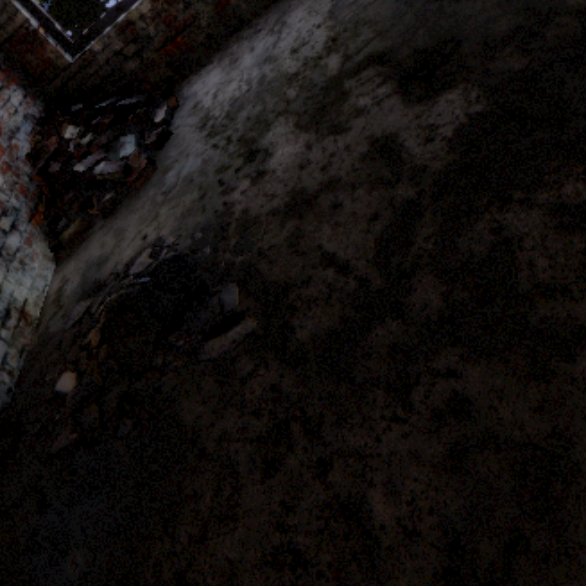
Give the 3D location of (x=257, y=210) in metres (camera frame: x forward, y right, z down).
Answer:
(2.96, -0.20, -0.43)

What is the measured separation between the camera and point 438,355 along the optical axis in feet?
5.87

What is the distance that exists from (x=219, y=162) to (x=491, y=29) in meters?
1.70

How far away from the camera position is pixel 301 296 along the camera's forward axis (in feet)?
7.65

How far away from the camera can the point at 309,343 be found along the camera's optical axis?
214cm

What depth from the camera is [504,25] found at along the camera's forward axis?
2.66 metres

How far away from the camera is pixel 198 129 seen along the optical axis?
4.17 metres

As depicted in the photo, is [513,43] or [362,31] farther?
[362,31]

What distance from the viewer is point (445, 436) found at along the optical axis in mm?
1615

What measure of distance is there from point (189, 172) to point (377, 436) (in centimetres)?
257

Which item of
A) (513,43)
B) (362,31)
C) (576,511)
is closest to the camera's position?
(576,511)

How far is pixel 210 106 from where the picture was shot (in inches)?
170

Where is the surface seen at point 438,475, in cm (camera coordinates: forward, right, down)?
(156, 38, 48)

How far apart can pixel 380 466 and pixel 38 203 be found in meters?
3.73

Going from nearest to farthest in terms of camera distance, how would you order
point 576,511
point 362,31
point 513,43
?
1. point 576,511
2. point 513,43
3. point 362,31

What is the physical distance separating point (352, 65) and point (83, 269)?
86.2 inches

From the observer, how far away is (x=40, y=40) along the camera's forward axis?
4.90 meters

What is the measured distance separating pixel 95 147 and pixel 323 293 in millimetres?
2972

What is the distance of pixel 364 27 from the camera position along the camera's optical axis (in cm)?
354

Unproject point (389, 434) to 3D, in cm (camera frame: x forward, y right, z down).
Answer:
(172, 28, 41)

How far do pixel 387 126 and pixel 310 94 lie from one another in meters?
0.88
